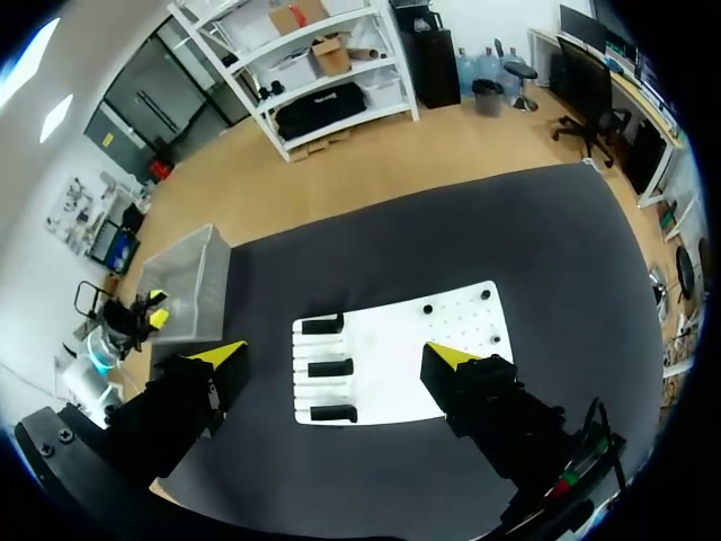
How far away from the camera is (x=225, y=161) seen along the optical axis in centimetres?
242.5

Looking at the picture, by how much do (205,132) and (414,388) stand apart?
13.701ft

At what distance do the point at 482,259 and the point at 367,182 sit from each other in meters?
1.280

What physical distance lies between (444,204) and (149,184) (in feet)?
16.273

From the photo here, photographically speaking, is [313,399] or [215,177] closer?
[313,399]

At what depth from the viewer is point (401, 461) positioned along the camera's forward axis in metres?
0.220

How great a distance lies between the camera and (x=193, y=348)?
0.411 meters

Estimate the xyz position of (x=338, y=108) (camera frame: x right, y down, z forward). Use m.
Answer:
(-0.052, -1.199, 1.572)

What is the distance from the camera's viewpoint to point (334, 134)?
5.844ft

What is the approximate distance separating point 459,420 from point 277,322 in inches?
13.68

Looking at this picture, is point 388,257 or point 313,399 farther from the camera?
point 388,257

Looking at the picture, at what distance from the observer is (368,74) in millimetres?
1447

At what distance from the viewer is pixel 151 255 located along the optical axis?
2284 mm

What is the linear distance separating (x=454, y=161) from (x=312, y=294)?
1385mm

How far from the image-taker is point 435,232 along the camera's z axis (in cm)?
34.4

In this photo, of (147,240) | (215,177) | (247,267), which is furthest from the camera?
(147,240)

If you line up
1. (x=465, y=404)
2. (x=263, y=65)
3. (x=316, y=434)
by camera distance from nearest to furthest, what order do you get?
(x=465, y=404)
(x=316, y=434)
(x=263, y=65)

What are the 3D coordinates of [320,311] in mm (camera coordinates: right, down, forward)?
(-37, 73, 356)

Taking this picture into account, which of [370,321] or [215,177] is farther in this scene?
[215,177]

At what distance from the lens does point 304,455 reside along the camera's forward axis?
0.259 meters

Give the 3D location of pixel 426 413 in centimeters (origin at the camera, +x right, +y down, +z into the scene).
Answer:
(9.9, 18.2, 23.7)

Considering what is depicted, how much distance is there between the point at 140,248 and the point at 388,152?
3575 millimetres

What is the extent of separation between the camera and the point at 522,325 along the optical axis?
24.0 centimetres
